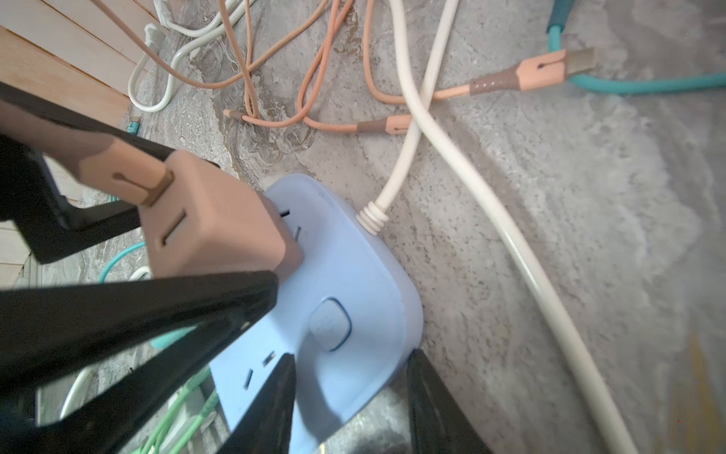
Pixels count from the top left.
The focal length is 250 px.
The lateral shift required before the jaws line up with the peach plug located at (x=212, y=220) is 4 centimeters to the left.
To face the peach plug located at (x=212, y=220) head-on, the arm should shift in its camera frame up.
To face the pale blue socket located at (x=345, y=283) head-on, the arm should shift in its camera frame up.
